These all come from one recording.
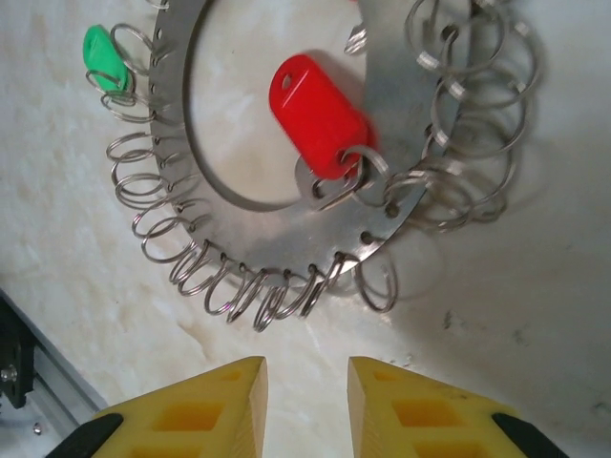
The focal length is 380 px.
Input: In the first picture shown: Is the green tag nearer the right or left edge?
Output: Left.
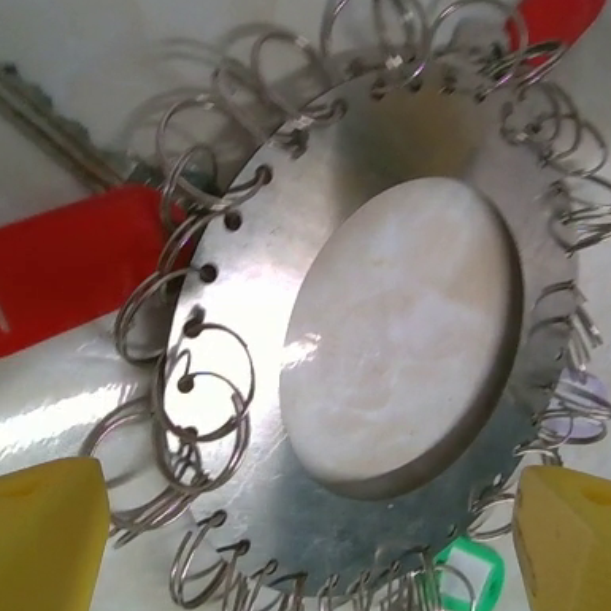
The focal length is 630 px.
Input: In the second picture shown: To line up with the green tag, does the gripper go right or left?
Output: Right.
